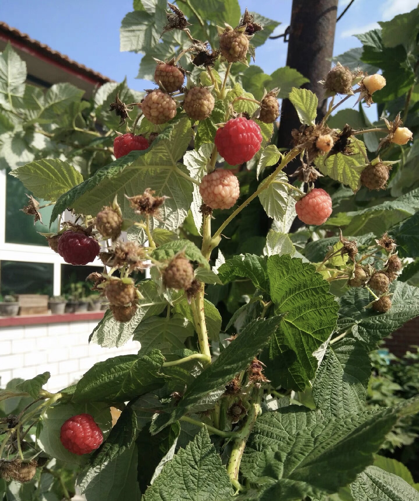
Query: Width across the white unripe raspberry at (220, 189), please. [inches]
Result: That'd be about 0.7 inches.
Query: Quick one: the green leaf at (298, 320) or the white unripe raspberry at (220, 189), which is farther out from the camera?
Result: It would be the green leaf.
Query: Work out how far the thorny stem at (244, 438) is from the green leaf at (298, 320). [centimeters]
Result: 6.0 centimeters or so.
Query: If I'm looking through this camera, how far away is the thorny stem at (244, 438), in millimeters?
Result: Estimated at 277 millimeters.
